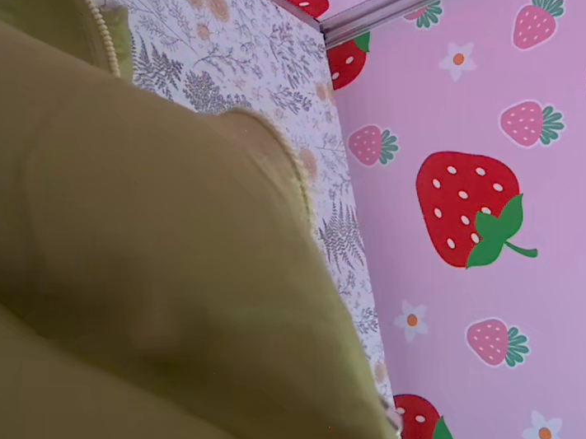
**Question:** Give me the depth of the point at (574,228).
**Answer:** Roughly 73.5 centimeters from the viewpoint.

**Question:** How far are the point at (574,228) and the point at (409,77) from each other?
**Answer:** roughly 35.9 centimeters

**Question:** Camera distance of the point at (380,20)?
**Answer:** The camera is 92.9 centimeters from the point at (380,20).

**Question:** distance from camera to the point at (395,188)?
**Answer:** Depth: 90.9 centimeters.

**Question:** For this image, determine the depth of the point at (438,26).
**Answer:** About 87.4 centimeters from the camera.

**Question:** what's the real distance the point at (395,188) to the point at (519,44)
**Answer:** Estimated: 29.5 centimeters.

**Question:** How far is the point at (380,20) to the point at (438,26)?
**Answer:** 10.7 centimeters

